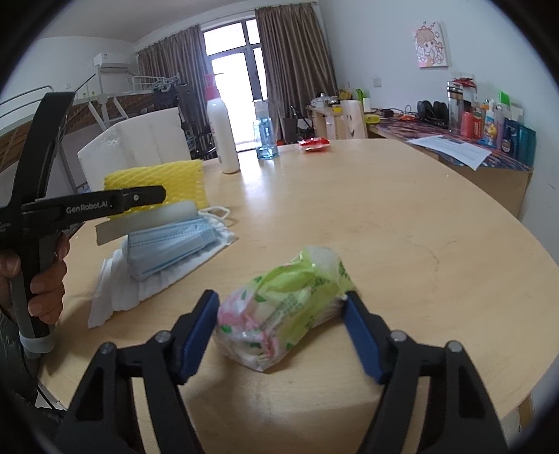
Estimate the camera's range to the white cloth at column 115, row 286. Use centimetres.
16.5 cm.

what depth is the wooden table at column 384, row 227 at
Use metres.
0.180 m.

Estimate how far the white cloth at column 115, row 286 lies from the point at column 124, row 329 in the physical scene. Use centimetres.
6.2 cm.

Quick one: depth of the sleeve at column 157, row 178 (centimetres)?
17.9 cm.

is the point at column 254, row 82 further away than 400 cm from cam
Nope.

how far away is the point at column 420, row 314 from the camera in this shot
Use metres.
0.105 m.

